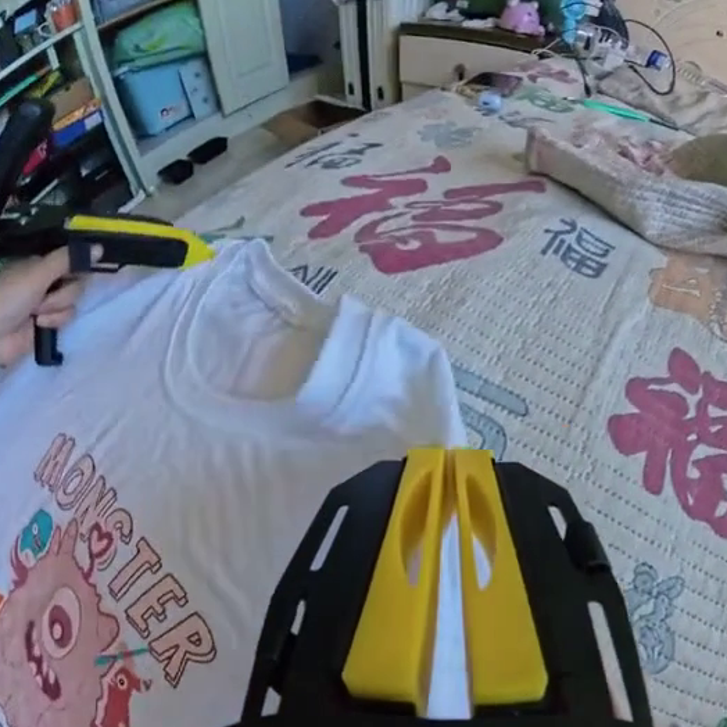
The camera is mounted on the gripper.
- closer to camera (the surface at <638, 153> vs the surface at <319, 161>): the surface at <638, 153>
- sensor-to-surface at <174, 179> distance: 1616 mm
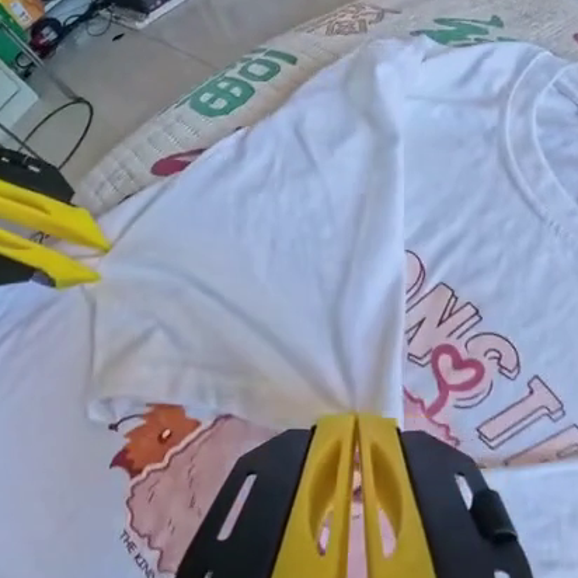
- closer to camera (the surface at <257, 428> vs the surface at <393, 87>): the surface at <257, 428>
- sensor-to-surface at <208, 451> distance: 189 mm
